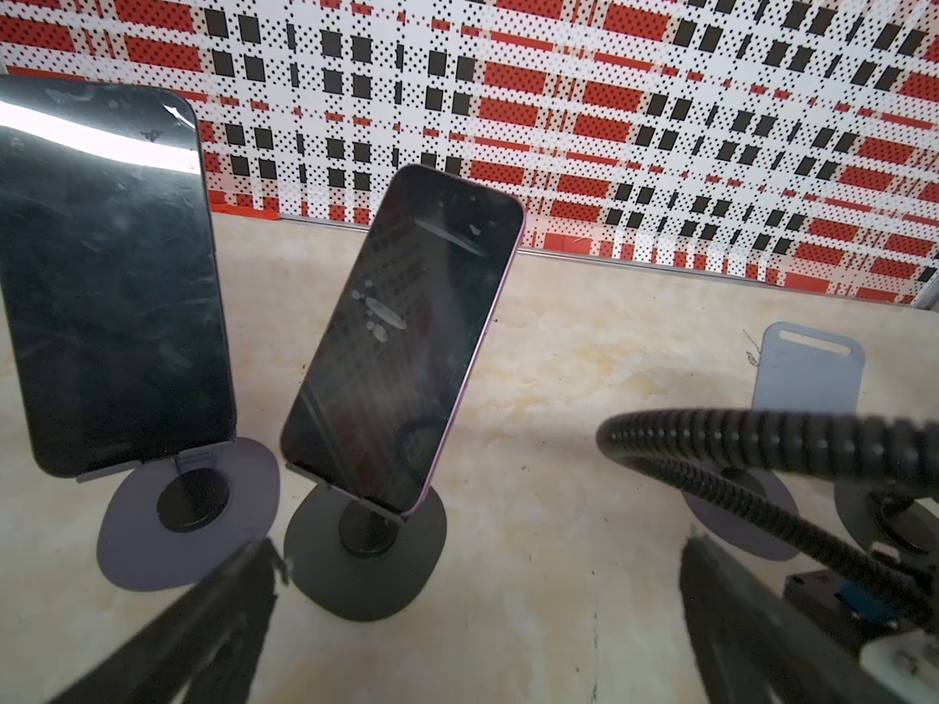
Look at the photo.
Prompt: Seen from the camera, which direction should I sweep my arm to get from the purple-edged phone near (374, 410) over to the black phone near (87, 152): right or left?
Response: left

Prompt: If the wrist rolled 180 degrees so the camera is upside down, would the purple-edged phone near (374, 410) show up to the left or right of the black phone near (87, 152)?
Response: left

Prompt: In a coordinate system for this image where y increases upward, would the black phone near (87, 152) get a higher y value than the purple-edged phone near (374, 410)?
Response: yes

